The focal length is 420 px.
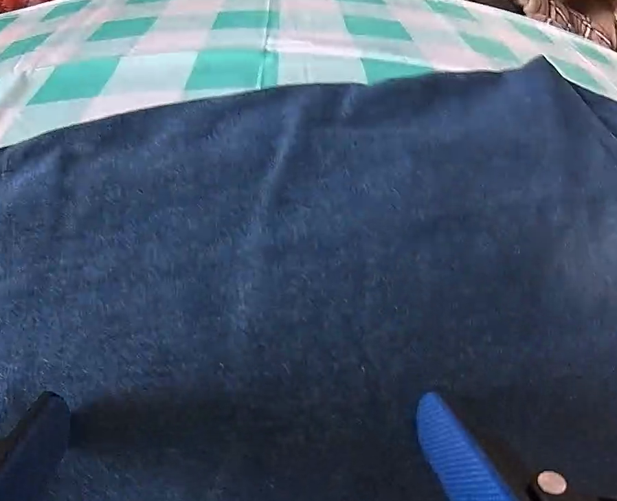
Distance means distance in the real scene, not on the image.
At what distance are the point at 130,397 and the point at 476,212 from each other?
145mm

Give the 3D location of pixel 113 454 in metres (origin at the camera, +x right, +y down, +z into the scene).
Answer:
(-0.052, 0.056, 0.096)

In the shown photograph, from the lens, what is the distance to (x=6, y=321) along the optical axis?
0.115m

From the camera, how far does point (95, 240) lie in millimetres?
139

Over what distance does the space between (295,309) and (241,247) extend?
0.029 m

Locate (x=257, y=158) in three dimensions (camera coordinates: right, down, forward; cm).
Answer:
(-2.0, -3.8, 17.0)

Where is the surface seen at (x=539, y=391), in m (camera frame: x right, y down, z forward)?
(0.079, 0.045, 0.121)

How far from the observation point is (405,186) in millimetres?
167

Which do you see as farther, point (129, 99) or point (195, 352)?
point (129, 99)

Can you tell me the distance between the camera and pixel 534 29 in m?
0.438

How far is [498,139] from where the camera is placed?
0.198 meters

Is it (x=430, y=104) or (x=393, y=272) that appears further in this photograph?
(x=430, y=104)

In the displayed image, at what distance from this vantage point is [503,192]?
6.90 inches

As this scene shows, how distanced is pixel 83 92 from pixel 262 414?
23.7 cm

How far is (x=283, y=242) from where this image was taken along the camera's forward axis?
0.477ft

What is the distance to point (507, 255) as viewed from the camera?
15.5 centimetres

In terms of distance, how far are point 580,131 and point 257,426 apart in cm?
24.7

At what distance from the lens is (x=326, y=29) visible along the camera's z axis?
0.321 metres

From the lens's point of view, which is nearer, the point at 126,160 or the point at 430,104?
the point at 126,160

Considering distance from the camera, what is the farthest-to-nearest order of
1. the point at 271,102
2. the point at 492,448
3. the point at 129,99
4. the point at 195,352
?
the point at 129,99, the point at 271,102, the point at 195,352, the point at 492,448

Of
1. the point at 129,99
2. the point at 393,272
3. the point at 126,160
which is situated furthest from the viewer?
the point at 129,99

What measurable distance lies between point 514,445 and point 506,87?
8.53 inches

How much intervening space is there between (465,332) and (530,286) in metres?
0.040
